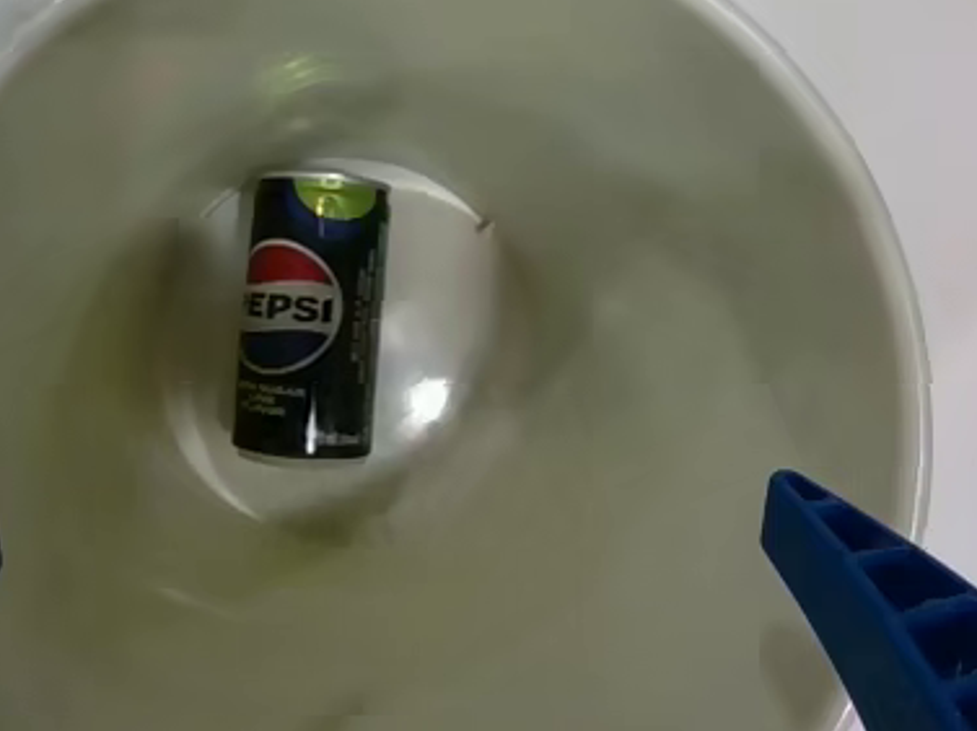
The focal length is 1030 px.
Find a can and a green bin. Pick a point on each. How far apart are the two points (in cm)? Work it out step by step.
Can: pixel (309, 320), depth ≈ 35.7 cm
Green bin: pixel (623, 143), depth ≈ 27.2 cm
Offset across the image ≈ 10.4 cm
Depth offset = 35.7 - 27.2 = 8.5 cm
Distance = √(offset across the image² + depth offset²) = √(10.4² + 8.5²) = 13.4 cm
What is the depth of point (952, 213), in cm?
45.6
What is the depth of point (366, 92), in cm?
31.7
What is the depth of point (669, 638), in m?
0.246
